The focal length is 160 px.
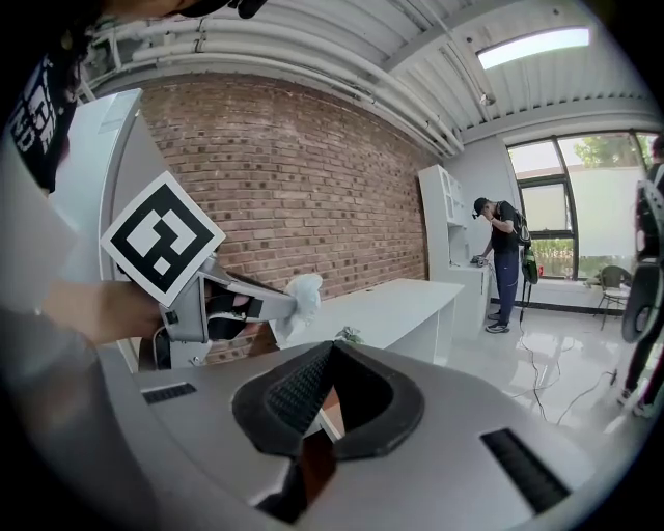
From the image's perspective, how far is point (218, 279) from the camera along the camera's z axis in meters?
0.10

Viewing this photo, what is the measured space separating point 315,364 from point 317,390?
0.02 metres

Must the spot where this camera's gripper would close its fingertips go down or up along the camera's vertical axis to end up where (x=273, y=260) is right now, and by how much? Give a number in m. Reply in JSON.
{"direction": "up", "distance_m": 0.070}

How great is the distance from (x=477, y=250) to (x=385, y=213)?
6.044ft

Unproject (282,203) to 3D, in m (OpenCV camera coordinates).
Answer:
(-0.313, -0.366, 0.893)

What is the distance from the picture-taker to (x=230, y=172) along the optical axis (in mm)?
723

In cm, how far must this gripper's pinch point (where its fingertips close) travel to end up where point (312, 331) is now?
58.8

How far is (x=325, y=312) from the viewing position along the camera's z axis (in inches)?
32.99

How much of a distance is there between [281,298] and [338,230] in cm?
98.3

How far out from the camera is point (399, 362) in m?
0.07

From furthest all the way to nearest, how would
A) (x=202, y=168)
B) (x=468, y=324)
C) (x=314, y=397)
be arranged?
(x=468, y=324), (x=202, y=168), (x=314, y=397)

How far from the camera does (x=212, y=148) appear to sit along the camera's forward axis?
0.65 meters

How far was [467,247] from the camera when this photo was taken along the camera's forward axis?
1.96 metres

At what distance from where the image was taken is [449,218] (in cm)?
148.1

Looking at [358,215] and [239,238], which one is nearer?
[239,238]

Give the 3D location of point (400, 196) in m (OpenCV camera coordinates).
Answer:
(0.699, -0.706, 1.496)

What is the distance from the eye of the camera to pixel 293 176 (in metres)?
0.92

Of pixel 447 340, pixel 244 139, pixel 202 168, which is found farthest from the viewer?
pixel 447 340

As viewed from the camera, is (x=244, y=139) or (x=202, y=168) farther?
(x=244, y=139)

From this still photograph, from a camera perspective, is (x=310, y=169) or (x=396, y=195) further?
(x=396, y=195)

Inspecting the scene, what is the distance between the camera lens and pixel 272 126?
2.663 ft

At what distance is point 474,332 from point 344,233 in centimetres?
170.3

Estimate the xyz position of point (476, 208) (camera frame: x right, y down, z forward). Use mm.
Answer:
(1586, -611, 1333)

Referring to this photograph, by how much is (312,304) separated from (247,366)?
0.12m

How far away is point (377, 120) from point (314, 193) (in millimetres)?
1316

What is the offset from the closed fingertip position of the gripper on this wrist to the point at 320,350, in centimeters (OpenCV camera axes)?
(-0.2, 0.2, -1.4)

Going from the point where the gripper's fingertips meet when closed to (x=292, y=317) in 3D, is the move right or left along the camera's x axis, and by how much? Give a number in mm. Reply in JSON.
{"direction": "left", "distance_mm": 45}
